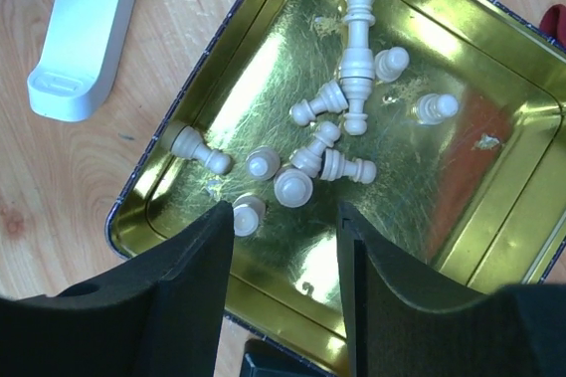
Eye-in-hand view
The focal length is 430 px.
(1) Say how far the tool tip is from the small cream pawn located at (356,169). (in mm) Tell me briefly.
Solution: Around 74 millimeters, I'd say.
(2) I need to center on the gold tin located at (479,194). Shift left or right? Tell me briefly.
Solution: Right, that's it.
(3) How much reach is still needed along the approach axis to get level with the gold tin, in mm? Tell me briefly.
Solution: Approximately 51 millimeters.
